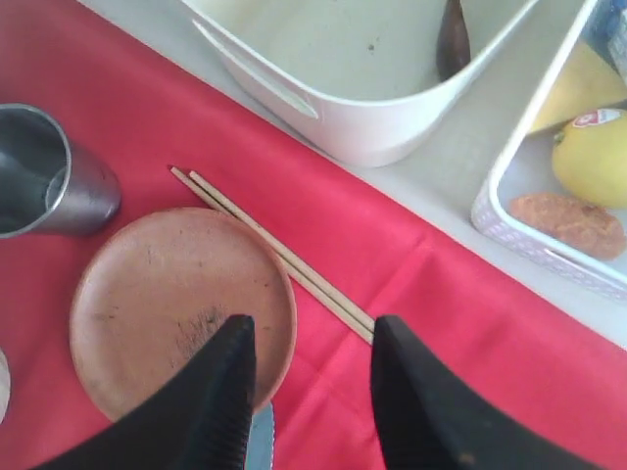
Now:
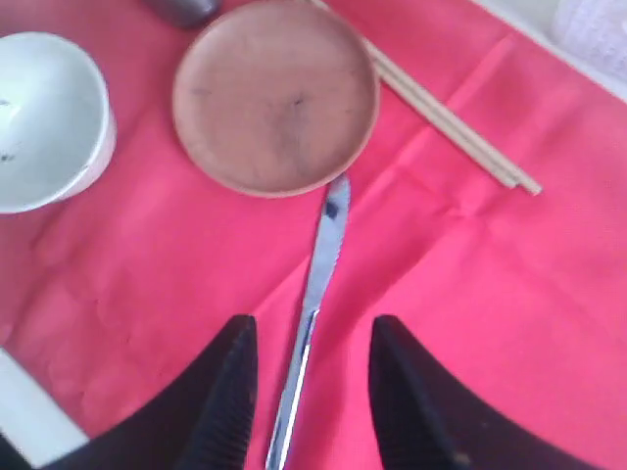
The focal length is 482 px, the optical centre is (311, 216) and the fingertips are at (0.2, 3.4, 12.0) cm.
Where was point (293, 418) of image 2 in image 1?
out of view
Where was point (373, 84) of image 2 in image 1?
[289, 299]
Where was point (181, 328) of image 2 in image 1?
out of view
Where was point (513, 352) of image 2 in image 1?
out of view
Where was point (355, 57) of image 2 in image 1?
[267, 268]
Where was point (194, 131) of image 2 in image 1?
[97, 367]
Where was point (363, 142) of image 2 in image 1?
[286, 366]
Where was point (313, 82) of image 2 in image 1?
[225, 296]
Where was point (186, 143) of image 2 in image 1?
[88, 384]
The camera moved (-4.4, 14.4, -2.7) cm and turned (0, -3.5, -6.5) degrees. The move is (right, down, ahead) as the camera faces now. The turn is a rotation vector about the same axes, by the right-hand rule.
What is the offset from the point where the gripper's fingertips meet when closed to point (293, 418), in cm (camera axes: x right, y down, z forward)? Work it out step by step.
Match in image 1: out of view, so can't triangulate
Depth ~ 30.9 cm
Right of the camera = (x - centre x) * depth / focal length = (293 - 311) * 30.9 / 482 = -1.2 cm
Down from the camera = (y - centre y) * depth / focal length = (418 - 216) * 30.9 / 482 = 12.9 cm
Offset = (right, down, depth) - fingertips = (-1.2, 12.9, 30.9) - (0.2, 3.4, 12.0) = (-1.4, 9.5, 18.9) cm
Is that point where the fingertips would close? no
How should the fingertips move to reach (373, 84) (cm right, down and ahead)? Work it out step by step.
Match in image 1: (289, 299)
Lens distortion: small
Corrected for the turn = (289, 299) rotated by (0, 3.5, 6.5) degrees = (309, 298)
Parallax in y = 298 - 84 = 214 px
Pixels from centre = 298 - 216 = 82 px
Depth = (focal length * move down - pixels from centre * move ahead) / parallax = (482 * 14.4 - 82 * (-2.7)) / 214 = (6940.8 - (-221.4)) / 214 = 7162.2 / 214 = 33.5 cm
Right of the camera = (x - centre x) * depth / focal length = (373 - 311) * 33.5 / 482 = 4.3 cm
Down from the camera = (y - centre y) * depth / focal length = (84 - 216) * 33.5 / 482 = -9.2 cm
Offset = (right, down, depth) - fingertips = (4.3, -9.2, 33.5) - (0.2, 3.4, 12.0) = (4.1, -12.6, 21.5) cm
Is that point where the fingertips would close? no
